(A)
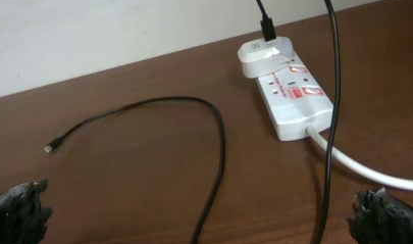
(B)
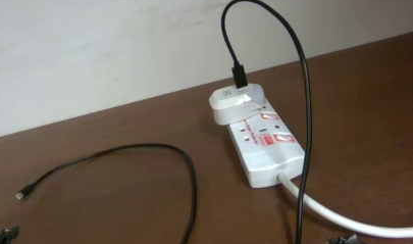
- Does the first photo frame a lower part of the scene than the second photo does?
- Yes.
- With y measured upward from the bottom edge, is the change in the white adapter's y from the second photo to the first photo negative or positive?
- Positive.
